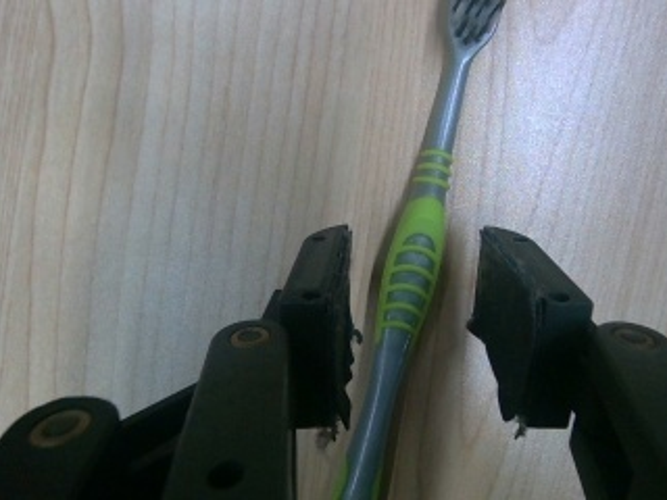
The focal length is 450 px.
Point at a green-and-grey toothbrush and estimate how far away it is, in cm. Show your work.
Pixel: (413, 257)
Edges: (392, 242), (440, 254)
Size in the image = √((440 − 392)² + (254 − 242)²) = 49 px
Real size ≈ 1.2 cm
Depth = focal length × real size ÷ size in the image = 450 × 1.2 ÷ 49 = 11.0 cm
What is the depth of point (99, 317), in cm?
12.3
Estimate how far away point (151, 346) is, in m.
0.12
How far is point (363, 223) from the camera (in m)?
0.12
